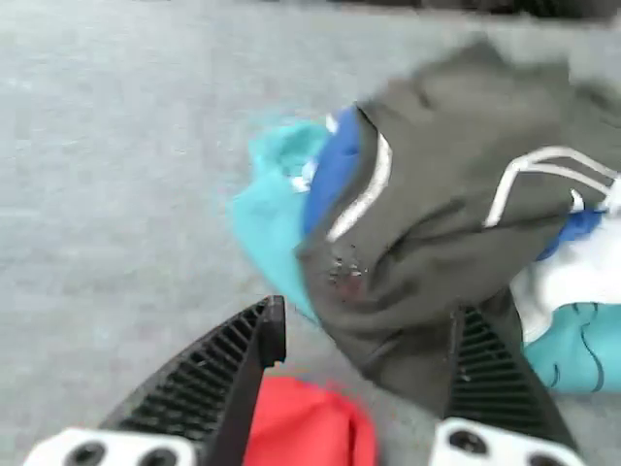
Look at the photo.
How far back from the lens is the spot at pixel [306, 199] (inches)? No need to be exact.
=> 12 inches
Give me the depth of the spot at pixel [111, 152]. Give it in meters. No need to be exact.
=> 0.33 meters
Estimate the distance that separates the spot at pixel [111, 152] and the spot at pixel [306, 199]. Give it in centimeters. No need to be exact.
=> 15 centimeters
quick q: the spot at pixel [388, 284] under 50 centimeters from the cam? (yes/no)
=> yes
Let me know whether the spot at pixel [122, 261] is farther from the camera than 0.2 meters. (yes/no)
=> yes
